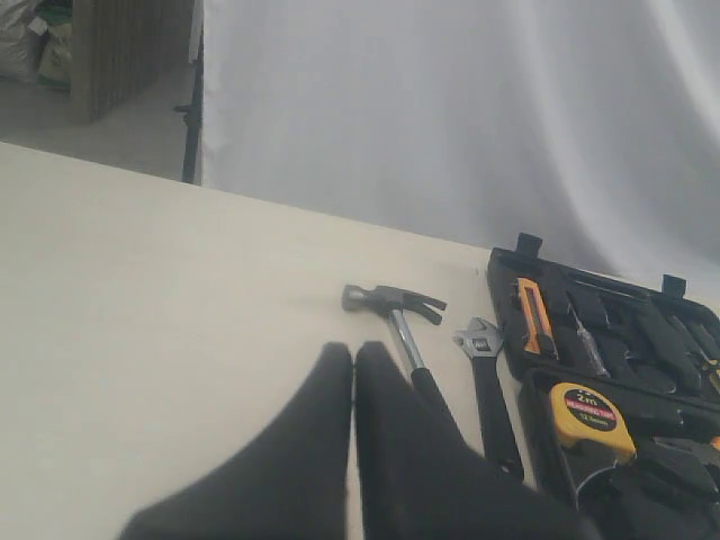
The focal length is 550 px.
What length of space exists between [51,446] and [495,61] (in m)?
0.58

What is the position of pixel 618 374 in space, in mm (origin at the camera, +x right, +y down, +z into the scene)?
(187, 93, 401)

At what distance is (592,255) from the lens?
28.24 inches

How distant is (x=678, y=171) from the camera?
669mm

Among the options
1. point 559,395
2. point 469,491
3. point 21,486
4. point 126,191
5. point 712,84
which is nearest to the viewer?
point 469,491

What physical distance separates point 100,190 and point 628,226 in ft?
1.98

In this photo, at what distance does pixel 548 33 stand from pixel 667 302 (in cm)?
32.3

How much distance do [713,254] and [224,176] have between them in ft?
2.07

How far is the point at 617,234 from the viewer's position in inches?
27.70

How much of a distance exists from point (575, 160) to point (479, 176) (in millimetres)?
115

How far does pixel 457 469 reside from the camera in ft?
0.22

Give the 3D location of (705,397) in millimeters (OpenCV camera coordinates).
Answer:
(252, 110, 405)

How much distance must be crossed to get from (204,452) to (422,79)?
520mm

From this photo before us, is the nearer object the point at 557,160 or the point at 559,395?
the point at 559,395

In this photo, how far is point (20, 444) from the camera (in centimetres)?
26.1

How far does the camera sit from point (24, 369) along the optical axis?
298 mm

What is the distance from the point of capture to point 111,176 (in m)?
0.51

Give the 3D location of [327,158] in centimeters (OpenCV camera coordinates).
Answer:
(-3.9, -11.5, 72.8)

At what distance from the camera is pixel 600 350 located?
0.43 meters

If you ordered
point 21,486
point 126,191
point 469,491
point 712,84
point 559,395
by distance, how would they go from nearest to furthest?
1. point 469,491
2. point 21,486
3. point 559,395
4. point 126,191
5. point 712,84

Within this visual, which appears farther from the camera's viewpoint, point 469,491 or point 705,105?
point 705,105

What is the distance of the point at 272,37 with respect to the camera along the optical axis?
0.66 metres
